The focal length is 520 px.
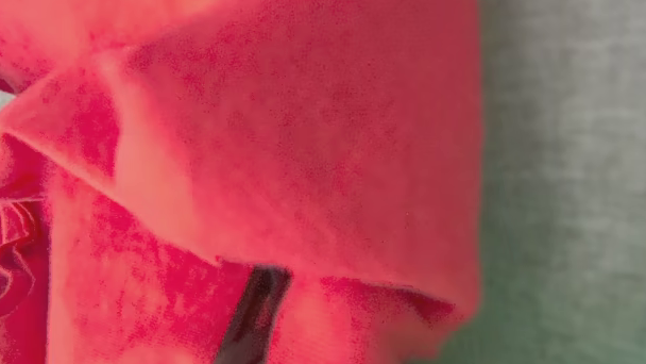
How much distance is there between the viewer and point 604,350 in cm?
8.0

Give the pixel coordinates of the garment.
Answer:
[252, 99]

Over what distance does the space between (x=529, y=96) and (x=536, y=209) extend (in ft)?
0.056

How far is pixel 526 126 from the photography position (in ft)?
0.266

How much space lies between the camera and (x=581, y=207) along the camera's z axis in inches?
3.07

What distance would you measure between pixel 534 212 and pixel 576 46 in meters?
0.025

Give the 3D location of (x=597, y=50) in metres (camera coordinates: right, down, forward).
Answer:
(0.036, -0.017, 0.072)

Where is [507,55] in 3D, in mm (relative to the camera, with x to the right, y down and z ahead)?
(27, -19, 81)

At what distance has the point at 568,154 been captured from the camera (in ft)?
0.255

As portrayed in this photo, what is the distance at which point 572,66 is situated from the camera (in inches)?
2.95

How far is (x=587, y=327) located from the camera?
81 mm

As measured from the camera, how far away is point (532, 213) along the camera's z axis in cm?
8.3

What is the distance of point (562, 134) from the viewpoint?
3.06 inches

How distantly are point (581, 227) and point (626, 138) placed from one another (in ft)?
0.046
